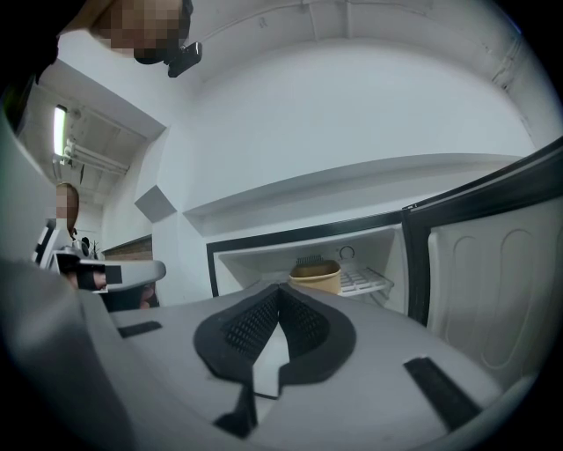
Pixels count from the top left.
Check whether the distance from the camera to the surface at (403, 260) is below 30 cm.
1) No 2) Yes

2

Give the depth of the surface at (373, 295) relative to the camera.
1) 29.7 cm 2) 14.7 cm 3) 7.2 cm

1

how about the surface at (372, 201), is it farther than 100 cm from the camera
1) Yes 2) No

2

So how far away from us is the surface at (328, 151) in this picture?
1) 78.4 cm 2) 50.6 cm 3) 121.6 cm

2

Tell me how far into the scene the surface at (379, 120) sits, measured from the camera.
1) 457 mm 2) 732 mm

1

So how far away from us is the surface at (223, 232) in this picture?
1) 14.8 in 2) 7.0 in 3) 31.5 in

3

